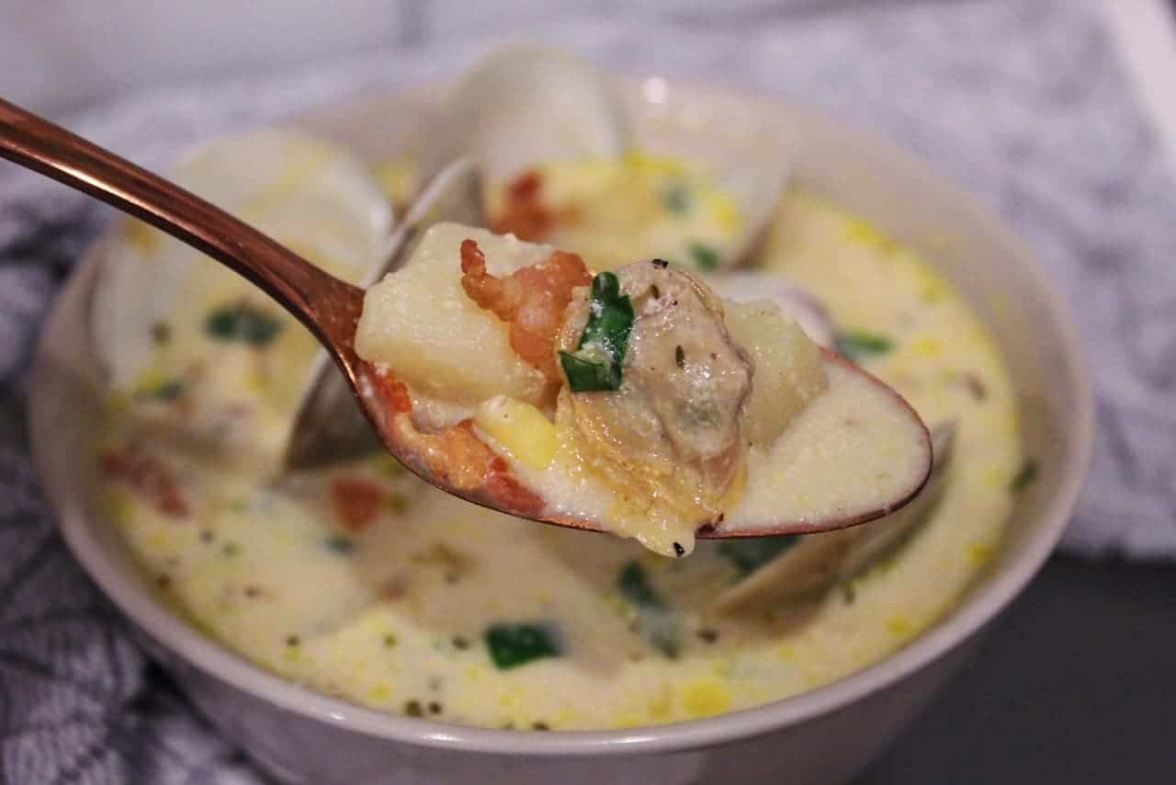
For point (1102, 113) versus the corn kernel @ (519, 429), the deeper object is point (1102, 113).
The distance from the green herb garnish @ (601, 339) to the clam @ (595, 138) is 12.3 cm.
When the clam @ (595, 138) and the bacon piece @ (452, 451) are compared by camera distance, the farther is the clam.
